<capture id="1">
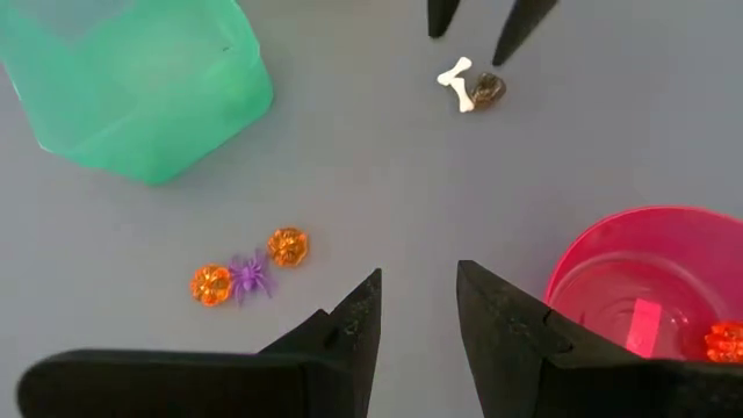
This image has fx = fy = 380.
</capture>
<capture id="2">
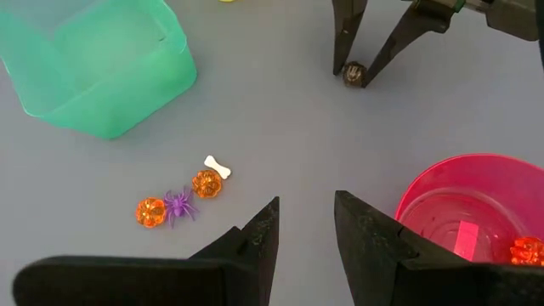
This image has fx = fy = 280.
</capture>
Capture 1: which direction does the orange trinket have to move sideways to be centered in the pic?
right
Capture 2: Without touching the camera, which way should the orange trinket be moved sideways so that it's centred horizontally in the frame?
right
